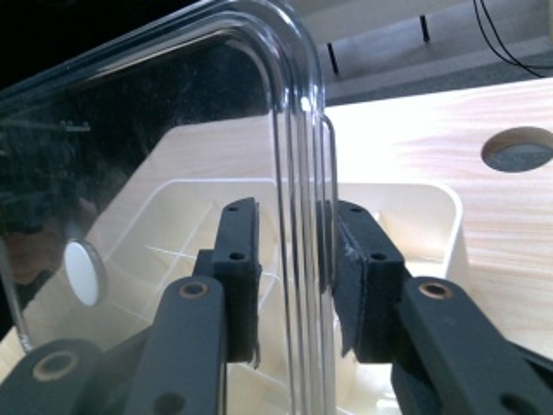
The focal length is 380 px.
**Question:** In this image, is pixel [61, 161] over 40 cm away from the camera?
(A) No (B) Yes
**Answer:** (A) No

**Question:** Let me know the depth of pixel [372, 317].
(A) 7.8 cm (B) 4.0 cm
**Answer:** (A) 7.8 cm

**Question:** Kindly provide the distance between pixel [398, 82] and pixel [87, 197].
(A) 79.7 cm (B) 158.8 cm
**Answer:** (B) 158.8 cm

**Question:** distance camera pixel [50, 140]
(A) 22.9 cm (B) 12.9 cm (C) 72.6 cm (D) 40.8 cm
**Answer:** (A) 22.9 cm

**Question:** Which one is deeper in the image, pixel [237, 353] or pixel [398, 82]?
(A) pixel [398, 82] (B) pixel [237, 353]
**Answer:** (A) pixel [398, 82]

